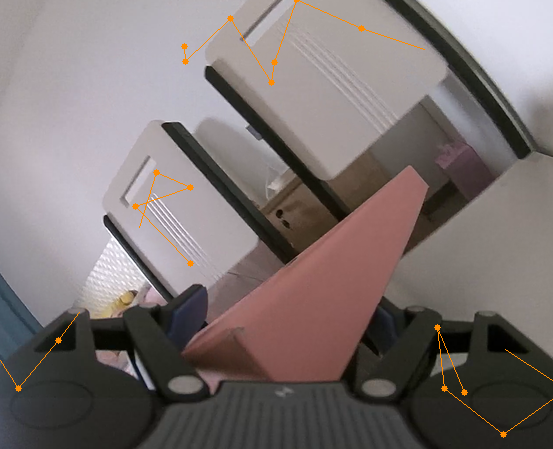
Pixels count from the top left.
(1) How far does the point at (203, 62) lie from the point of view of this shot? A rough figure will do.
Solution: Estimated at 1.37 metres.
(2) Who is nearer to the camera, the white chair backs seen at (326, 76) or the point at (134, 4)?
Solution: The nearer one is the white chair backs seen at (326, 76).
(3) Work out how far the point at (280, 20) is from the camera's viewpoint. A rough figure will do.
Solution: Maybe 0.48 metres.
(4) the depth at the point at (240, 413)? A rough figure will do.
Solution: Its depth is about 0.05 metres.
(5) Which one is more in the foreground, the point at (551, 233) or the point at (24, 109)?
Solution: The point at (551, 233) sits closer.
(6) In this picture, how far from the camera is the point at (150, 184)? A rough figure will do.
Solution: I'd say 0.67 metres.
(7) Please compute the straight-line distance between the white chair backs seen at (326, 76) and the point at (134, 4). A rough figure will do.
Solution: Around 1.49 metres, point to point.
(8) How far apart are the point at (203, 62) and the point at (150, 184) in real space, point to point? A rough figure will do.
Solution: I get 0.97 metres.
